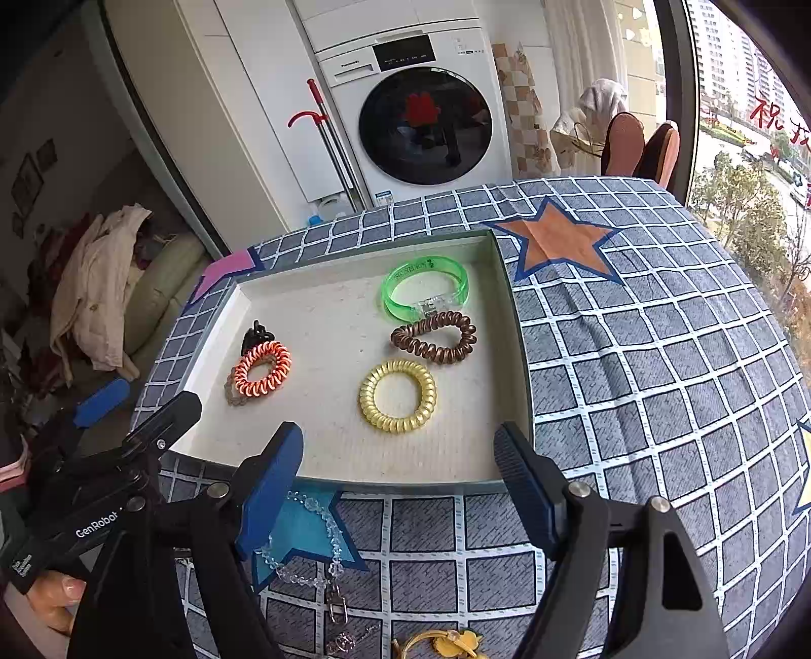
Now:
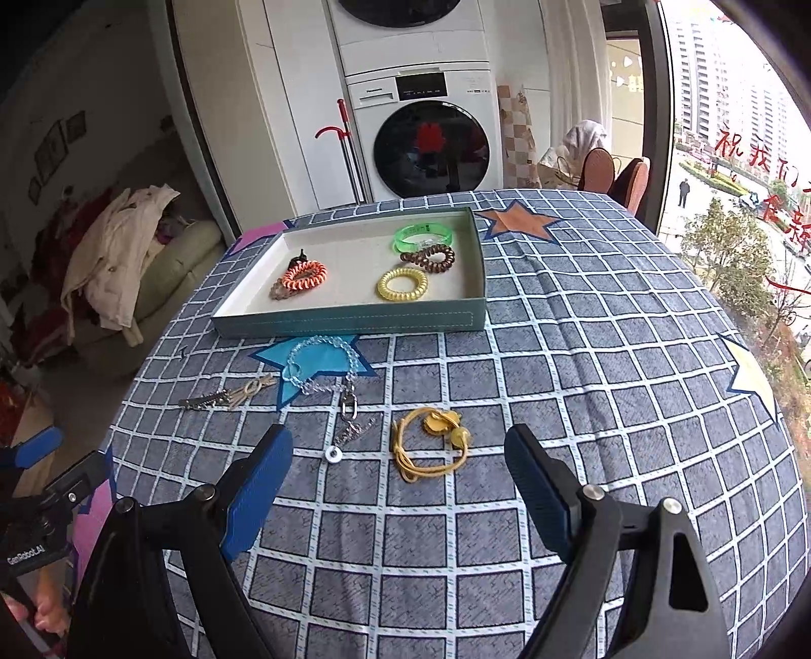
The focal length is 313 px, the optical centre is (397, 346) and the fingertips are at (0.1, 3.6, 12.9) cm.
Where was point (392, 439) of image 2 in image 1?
[394, 656]
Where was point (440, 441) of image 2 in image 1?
out of view
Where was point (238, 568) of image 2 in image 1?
out of view
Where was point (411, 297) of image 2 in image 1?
[411, 426]
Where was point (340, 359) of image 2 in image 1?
[318, 533]
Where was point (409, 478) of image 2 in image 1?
out of view
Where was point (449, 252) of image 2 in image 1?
[467, 325]
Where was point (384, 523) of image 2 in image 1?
out of view
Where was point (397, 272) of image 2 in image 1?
[389, 367]
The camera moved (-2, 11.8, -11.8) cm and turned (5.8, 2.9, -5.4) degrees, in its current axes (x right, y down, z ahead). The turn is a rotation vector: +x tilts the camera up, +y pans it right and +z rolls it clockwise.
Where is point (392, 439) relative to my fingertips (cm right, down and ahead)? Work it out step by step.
In image 1: (394, 656)
Lens distortion: too large to triangulate
Depth by eye ≈ 20.9 cm
Right of the camera ≈ -0.3 cm
Down from the camera ≈ 6.4 cm
From the fingertips = (right, down, depth) - fingertips = (-0.3, 6.4, 20.9) - (0.1, 3.6, 12.9) = (-0.4, 2.8, 8.0) cm
If I closed now, would that point be between the fingertips? no
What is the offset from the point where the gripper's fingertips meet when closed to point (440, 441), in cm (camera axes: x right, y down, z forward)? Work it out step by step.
In image 1: out of view, so can't triangulate
Depth by eye ≈ 20.2 cm
Right of the camera ≈ 2.9 cm
Down from the camera ≈ 6.4 cm
From the fingertips = (right, down, depth) - fingertips = (2.9, 6.4, 20.2) - (0.1, 3.6, 12.9) = (2.8, 2.8, 7.3) cm
If I closed now, would that point be between the fingertips? no
